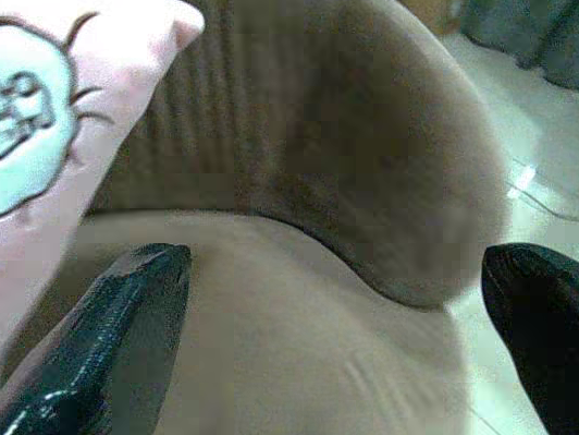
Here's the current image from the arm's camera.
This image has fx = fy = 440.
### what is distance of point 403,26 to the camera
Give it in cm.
~50.2 centimeters

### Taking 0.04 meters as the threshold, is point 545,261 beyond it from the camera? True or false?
true

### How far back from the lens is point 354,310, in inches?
~21.5 inches

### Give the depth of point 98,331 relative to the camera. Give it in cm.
~6.5 centimeters

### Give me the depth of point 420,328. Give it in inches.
~21.8 inches

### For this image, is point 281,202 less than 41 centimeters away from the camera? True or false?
false

